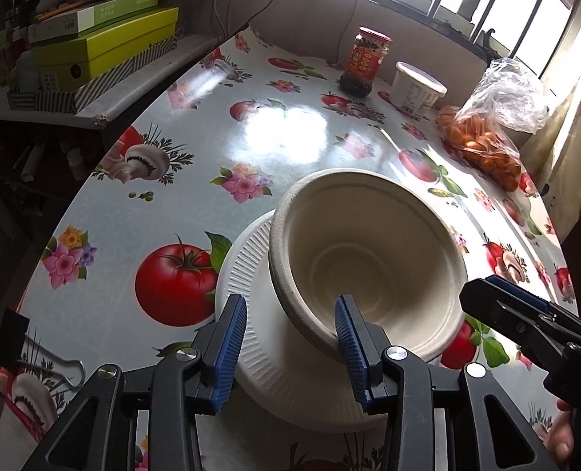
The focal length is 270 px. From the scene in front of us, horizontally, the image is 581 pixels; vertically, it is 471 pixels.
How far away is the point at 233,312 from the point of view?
10.7cm

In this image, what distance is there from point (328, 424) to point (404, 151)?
37.6cm

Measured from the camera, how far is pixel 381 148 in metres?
0.363

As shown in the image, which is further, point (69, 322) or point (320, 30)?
point (320, 30)

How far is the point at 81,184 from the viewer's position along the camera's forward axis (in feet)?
1.714

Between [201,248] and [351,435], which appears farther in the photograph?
[201,248]

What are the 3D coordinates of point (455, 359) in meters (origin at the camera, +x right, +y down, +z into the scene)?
(0.151, 0.114, 0.199)

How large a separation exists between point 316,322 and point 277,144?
244mm

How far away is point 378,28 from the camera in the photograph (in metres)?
0.516

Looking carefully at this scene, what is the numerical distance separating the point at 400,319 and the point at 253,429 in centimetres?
12.2

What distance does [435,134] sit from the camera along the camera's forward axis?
474 millimetres

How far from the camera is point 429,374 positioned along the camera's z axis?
67 mm

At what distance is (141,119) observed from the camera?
0.261m

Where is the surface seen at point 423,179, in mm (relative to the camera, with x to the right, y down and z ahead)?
(187, -79, 347)

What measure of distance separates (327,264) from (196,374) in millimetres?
128

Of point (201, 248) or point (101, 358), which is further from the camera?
point (201, 248)

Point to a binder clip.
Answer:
(13, 341)

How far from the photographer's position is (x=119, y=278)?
0.578ft
